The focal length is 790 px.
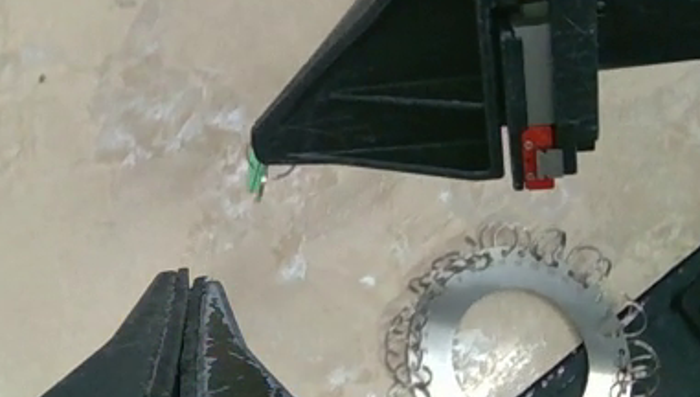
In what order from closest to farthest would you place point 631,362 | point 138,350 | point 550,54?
point 138,350, point 550,54, point 631,362

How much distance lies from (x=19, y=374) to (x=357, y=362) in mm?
198

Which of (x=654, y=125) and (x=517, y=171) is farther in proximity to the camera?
(x=654, y=125)

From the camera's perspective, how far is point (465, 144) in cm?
24.1

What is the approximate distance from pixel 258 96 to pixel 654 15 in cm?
33.2

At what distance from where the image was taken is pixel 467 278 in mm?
514

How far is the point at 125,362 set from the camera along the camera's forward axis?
0.096 meters

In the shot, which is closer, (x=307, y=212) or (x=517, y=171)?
(x=517, y=171)

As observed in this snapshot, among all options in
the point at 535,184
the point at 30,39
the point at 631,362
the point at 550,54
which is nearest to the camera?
the point at 550,54

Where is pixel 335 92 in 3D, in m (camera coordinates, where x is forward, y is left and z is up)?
(0.245, 0.005, 0.033)

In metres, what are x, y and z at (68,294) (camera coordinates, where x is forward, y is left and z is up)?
(0.450, 0.166, -0.057)

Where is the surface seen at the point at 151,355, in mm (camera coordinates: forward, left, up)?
(100, 26, -20)

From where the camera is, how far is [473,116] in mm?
235

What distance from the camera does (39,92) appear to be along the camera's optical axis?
0.471 metres

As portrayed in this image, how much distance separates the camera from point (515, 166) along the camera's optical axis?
0.224 m

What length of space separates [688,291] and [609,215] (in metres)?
0.065

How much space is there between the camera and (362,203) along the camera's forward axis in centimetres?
50.8

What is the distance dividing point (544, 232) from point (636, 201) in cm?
7.1

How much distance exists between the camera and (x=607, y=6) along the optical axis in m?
0.203

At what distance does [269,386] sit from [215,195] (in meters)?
0.400

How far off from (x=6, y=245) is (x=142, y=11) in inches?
6.84

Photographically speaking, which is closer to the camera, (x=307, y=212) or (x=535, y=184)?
(x=535, y=184)

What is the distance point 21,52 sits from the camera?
18.65 inches
